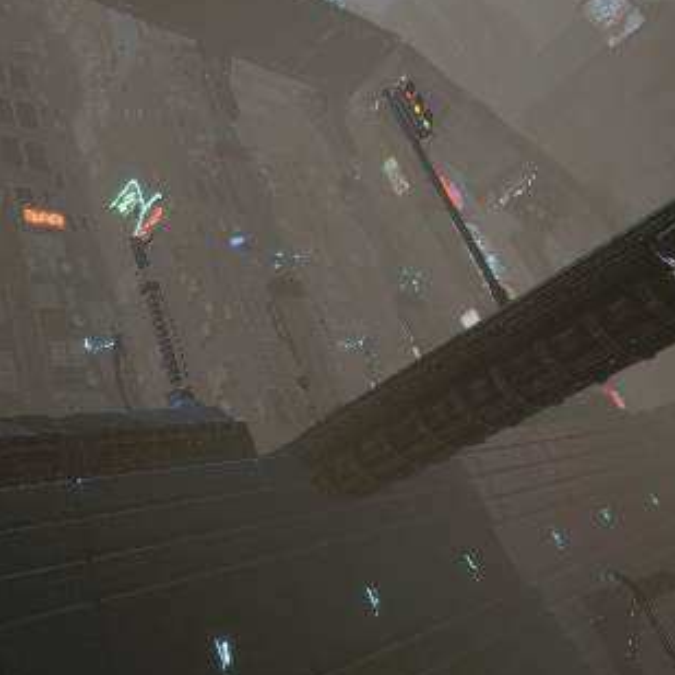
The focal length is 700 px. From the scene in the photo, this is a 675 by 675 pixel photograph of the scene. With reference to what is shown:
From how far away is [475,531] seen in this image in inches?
1105

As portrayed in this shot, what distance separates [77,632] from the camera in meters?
15.3

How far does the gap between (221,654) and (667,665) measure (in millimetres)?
22835

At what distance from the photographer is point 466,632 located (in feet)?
80.4

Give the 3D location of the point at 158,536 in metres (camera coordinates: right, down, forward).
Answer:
(-4.65, 4.96, 17.91)

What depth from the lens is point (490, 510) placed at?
29.1 m

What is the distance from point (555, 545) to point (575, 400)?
12.3 metres

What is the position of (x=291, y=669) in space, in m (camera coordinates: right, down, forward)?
(-1.36, 8.50, 19.19)

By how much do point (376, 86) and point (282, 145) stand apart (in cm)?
1247

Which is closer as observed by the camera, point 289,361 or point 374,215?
point 289,361

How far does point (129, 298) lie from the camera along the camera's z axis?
44208mm

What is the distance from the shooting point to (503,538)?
29165 millimetres

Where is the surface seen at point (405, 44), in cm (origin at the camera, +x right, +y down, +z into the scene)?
(461, -2099, 4892)

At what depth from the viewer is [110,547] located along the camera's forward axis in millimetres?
16840

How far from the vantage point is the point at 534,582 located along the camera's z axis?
96.8 ft

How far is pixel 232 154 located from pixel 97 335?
1239 cm

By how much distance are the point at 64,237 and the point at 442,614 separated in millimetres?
23698

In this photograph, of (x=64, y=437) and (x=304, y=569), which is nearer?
(x=64, y=437)

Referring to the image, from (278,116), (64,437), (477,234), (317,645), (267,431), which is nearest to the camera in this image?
(64,437)

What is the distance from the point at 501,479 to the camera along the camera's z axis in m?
30.9

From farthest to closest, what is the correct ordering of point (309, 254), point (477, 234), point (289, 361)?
point (477, 234) > point (309, 254) > point (289, 361)

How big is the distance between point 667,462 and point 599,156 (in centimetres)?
4699

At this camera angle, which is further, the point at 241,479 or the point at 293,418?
the point at 293,418
